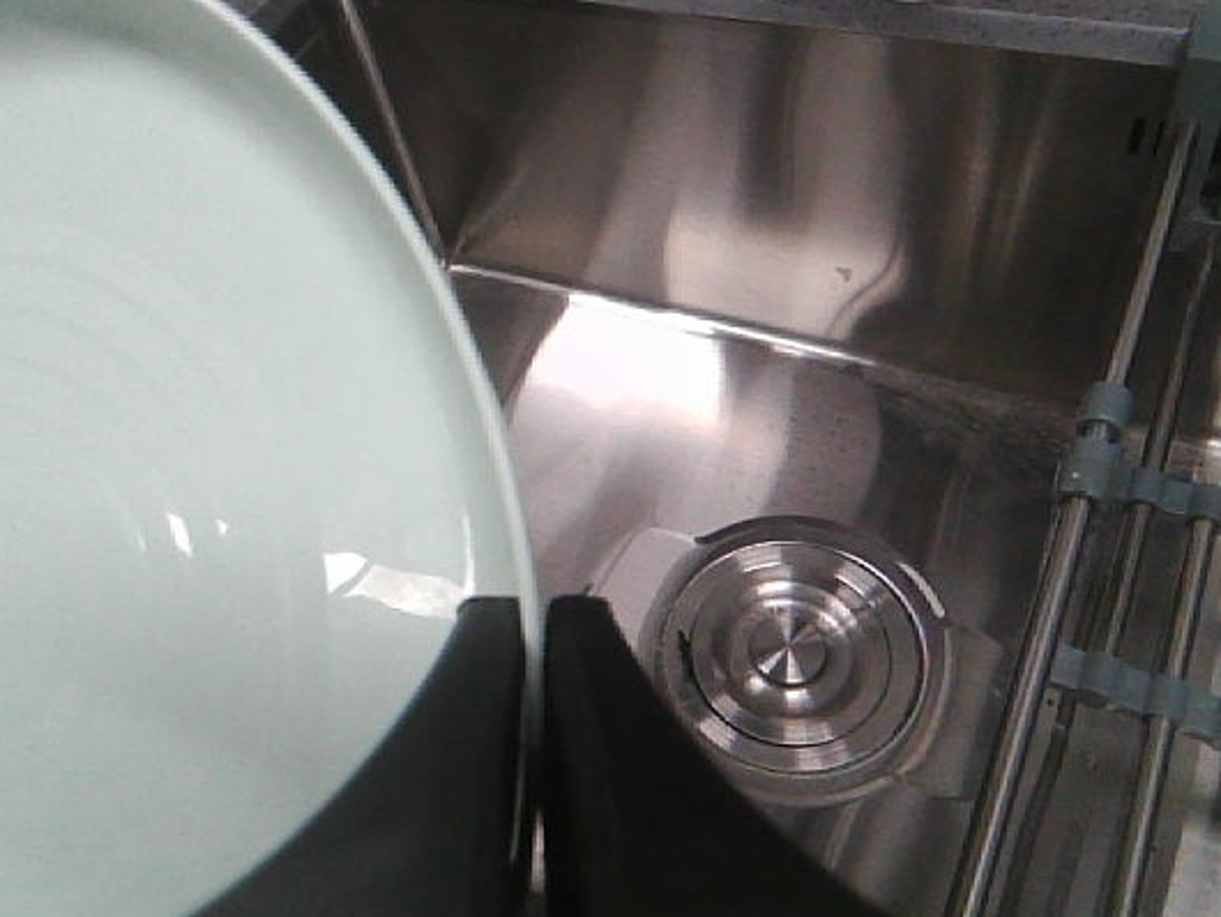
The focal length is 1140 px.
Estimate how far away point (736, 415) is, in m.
0.601
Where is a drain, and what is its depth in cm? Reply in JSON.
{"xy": [798, 637], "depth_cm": 51.5}
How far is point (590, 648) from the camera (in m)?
0.102
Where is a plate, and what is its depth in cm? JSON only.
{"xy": [157, 487], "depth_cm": 16.8}
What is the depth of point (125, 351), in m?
0.172
